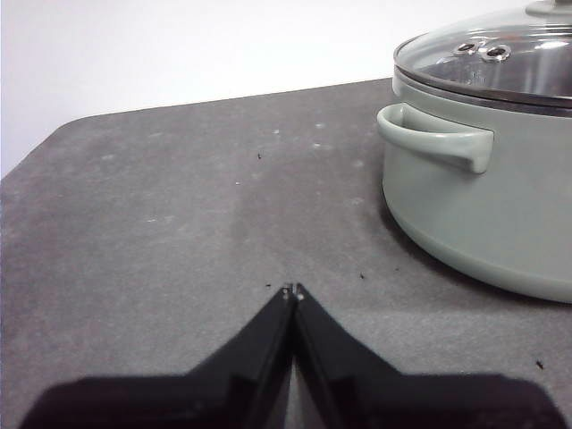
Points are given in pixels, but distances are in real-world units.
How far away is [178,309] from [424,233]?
0.619ft

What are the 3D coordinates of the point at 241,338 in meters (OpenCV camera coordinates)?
(-0.012, 0.028, 0.094)

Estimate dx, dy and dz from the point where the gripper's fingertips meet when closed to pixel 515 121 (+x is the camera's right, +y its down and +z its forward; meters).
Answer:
(0.115, -0.075, 0.078)

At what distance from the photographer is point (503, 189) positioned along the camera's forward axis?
0.229 meters

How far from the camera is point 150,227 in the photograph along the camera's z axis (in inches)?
15.95

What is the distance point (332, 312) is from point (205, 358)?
91 millimetres

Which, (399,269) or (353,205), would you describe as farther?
(353,205)

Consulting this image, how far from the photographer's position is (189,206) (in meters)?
0.433

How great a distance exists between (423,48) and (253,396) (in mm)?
329

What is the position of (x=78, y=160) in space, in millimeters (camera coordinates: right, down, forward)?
(-303, -78, 577)

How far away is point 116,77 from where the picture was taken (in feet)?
2.381

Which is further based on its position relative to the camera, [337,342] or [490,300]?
[490,300]

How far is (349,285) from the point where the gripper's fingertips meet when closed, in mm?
181

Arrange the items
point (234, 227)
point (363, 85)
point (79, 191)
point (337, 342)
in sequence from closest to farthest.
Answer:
1. point (337, 342)
2. point (234, 227)
3. point (79, 191)
4. point (363, 85)

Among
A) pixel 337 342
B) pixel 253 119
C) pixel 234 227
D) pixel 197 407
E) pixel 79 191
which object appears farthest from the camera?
pixel 253 119

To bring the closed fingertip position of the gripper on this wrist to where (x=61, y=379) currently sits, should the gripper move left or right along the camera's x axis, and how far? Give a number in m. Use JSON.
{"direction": "left", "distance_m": 0.148}

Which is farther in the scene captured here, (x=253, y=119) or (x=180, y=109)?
(x=180, y=109)

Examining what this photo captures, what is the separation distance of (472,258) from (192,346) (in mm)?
194

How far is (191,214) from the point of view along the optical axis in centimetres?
41.8

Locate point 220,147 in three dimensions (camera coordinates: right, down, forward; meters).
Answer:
(-0.100, -0.093, 0.562)

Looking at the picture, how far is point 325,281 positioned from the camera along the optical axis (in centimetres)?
31.2

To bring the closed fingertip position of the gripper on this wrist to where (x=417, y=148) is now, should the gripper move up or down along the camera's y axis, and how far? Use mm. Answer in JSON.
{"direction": "up", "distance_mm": 65}

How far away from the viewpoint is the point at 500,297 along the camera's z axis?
0.279 m

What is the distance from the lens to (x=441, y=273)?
1.003ft

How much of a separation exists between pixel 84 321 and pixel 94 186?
24.2 centimetres

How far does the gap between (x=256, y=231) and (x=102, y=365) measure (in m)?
0.168

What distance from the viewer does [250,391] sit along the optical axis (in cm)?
6.8
